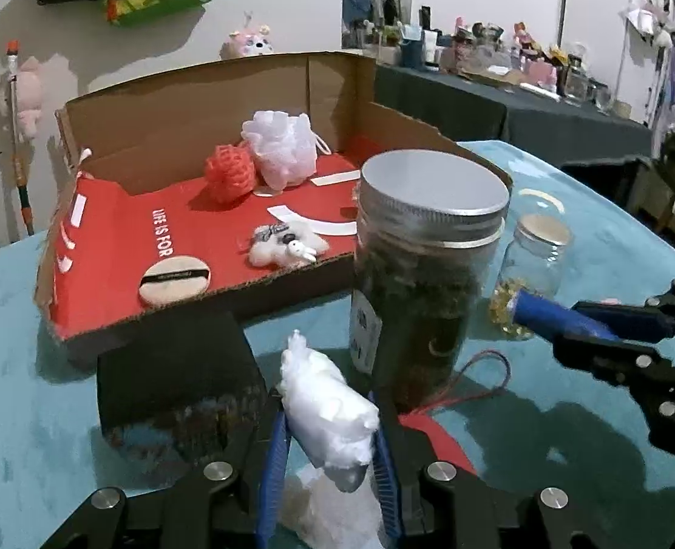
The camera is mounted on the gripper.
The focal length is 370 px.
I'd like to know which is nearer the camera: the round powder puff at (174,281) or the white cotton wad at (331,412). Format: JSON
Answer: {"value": "white cotton wad"}
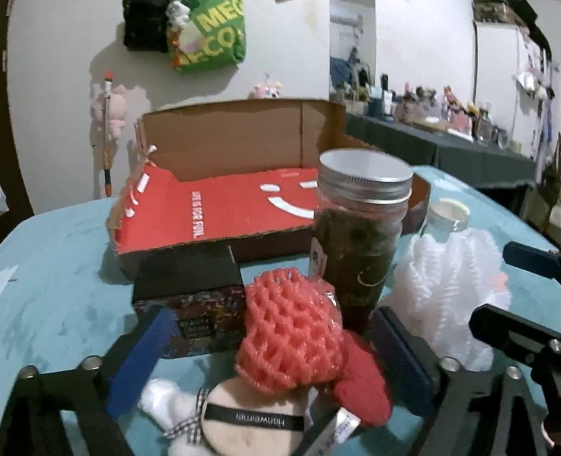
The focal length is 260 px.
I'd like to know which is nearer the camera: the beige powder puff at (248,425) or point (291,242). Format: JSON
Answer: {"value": "beige powder puff at (248,425)"}
